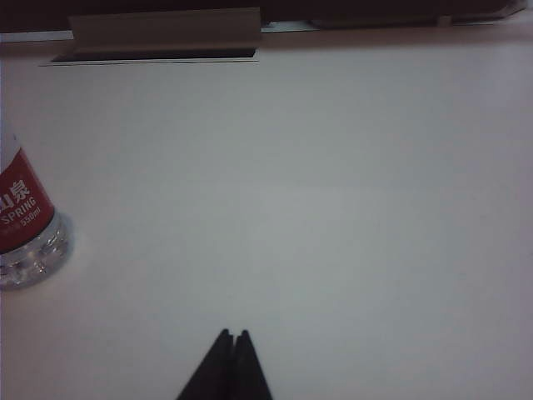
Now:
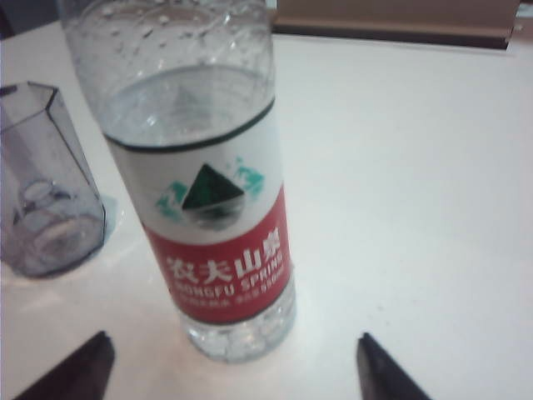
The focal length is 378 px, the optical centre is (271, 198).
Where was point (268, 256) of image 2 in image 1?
[19, 198]
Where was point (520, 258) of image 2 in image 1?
[224, 184]
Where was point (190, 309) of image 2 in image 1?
out of view
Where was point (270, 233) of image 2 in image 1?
[15, 183]
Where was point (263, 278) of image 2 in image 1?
[20, 215]
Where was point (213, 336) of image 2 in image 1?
[0, 267]
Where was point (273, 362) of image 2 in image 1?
[55, 280]
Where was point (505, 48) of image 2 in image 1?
[253, 56]
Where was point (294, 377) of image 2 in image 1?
[70, 283]
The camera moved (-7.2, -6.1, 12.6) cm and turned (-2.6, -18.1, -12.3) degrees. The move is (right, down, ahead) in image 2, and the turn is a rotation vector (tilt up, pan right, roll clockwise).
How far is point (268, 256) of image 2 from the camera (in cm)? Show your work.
Same point in image 1: (19, 198)
Lens distortion: small
With the camera's turn undone = (19, 198) rotated by (2.6, 18.1, 12.3) degrees = (171, 147)
Shift in y = 147 - 256 = -109 px
Pixels from centre = 147 - 198 = -51 px
Depth = (focal length * move down - pixels from centre * move ahead) / shift = (378 * (-6.1) - (-51) * 12.6) / (-109) = (-2305.8 - (-642.6)) / (-109) = -1663.2 / (-109) = 15.3 cm
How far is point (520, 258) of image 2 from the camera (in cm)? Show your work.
Same point in image 1: (224, 184)
Lens distortion: small
With the camera's turn undone = (224, 184) rotated by (2.6, 18.1, 12.3) degrees = (350, 170)
Shift in x = 350 - 520 = -170 px
Pixels from centre = 350 - 271 = 79 px
Depth = (focal length * move right - pixels from centre * move ahead) / shift = (378 * (-7.2) - 79 * 12.6) / (-170) = (-2721.6 - 995.4) / (-170) = -3717 / (-170) = 21.9 cm
